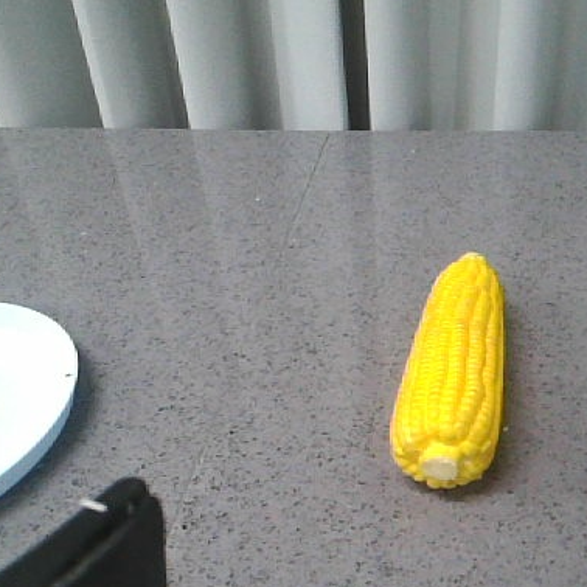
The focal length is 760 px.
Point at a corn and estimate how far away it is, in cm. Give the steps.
Pixel: (448, 406)
Edges: (408, 361), (502, 380)
Span in the image = √((502 − 408)² + (380 − 361)²) = 96 px
Real span ≈ 4.7 cm
Depth = focal length × real span / span in the image = 760 × 4.7 / 96 = 37.2 cm
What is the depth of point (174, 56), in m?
0.728
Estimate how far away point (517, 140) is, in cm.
68.9
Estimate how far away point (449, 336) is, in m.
0.387
